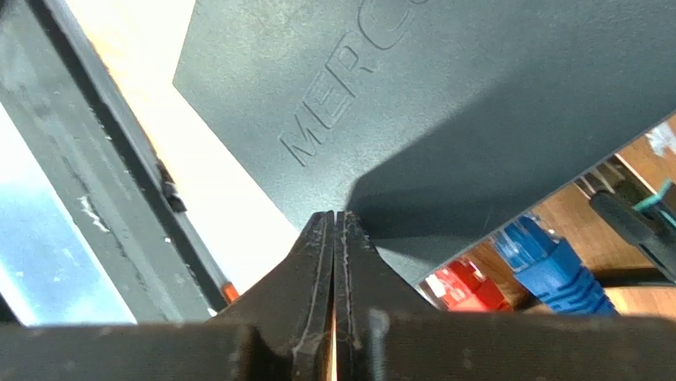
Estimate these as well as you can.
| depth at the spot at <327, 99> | 5.3 inches. |
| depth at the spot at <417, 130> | 4.8 inches. |
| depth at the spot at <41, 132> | 13.4 inches. |
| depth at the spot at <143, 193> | 11.7 inches. |
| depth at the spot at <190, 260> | 11.9 inches. |
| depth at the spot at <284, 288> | 3.6 inches. |
